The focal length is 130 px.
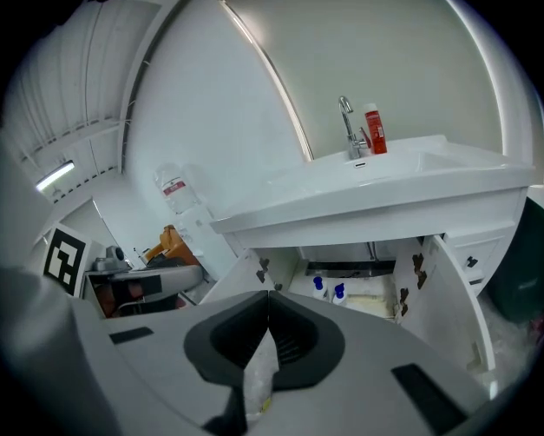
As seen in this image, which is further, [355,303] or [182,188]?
[182,188]

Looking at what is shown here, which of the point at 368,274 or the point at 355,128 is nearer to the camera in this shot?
the point at 355,128

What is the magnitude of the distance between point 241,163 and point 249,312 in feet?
2.956

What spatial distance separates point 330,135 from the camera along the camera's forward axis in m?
0.671

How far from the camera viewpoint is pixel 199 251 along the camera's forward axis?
1118mm

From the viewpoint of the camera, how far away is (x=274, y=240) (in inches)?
14.76

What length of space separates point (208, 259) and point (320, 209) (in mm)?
1180

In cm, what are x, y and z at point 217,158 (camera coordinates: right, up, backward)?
(-40.7, 44.9, -90.3)

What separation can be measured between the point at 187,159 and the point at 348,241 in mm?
1338

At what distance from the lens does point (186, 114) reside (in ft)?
2.677

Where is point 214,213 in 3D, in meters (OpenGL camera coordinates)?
(-0.552, 0.049, -1.208)

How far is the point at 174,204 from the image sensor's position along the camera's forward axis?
1.027 meters

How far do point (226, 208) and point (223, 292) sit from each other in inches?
34.06

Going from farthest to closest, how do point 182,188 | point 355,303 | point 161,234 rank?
1. point 161,234
2. point 182,188
3. point 355,303

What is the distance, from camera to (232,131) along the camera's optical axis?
755mm

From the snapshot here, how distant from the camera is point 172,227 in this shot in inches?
70.53

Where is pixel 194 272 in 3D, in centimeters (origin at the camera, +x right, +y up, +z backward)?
(-8.3, -5.8, -12.3)

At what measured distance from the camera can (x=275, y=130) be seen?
2.152 ft

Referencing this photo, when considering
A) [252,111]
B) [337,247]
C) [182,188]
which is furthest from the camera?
[182,188]

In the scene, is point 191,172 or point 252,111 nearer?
point 252,111

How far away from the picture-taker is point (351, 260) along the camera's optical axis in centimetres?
84.0

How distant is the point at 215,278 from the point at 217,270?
0.219 metres

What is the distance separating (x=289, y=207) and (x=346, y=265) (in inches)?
33.36
